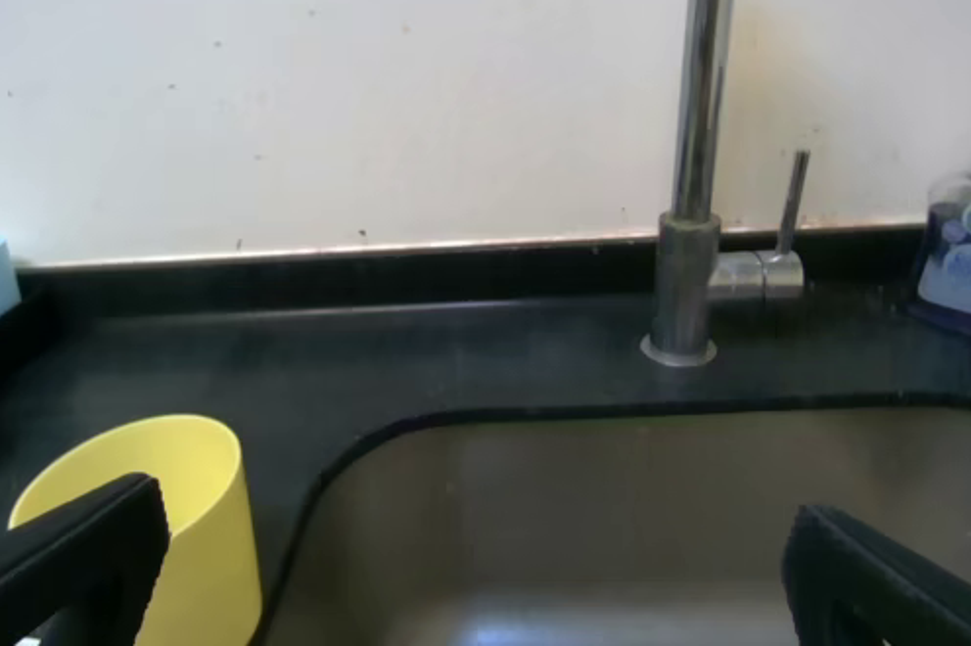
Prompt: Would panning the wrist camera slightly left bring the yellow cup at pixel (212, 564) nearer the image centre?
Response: yes

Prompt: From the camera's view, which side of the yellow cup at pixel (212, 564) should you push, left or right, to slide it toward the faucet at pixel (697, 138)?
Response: left

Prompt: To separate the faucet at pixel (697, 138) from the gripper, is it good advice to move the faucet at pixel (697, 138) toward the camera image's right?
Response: yes

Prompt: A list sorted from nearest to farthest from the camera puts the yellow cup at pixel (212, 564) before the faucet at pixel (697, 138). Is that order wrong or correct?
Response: correct

